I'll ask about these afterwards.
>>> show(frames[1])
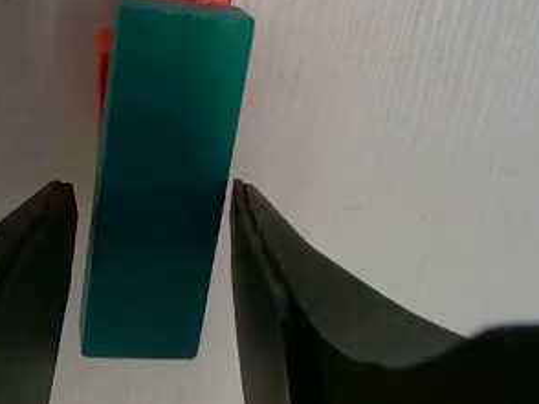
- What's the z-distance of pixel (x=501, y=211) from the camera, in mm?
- 239 millimeters.
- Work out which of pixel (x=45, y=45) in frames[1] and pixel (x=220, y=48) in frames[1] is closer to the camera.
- Pixel (x=220, y=48) in frames[1].
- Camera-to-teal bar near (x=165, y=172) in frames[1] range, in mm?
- 137 millimeters.
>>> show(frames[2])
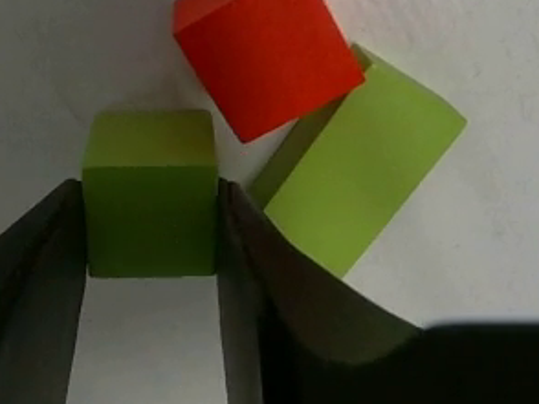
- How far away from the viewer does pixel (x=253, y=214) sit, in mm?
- 124 millimeters.
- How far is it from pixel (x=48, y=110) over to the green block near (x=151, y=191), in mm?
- 33 millimeters.
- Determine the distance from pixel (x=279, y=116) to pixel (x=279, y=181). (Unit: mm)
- 25 millimeters.
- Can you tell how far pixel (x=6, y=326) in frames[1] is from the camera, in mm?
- 89 millimeters.
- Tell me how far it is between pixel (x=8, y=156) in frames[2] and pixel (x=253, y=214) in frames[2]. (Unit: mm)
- 61 millimeters.
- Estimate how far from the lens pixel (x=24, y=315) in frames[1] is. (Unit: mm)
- 100 millimeters.
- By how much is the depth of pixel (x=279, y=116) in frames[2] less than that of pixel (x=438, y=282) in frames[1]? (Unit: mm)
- 118 millimeters.
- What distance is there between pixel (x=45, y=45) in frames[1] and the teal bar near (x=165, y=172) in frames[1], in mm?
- 68 millimeters.
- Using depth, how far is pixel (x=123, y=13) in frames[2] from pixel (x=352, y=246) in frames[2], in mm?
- 68 millimeters.
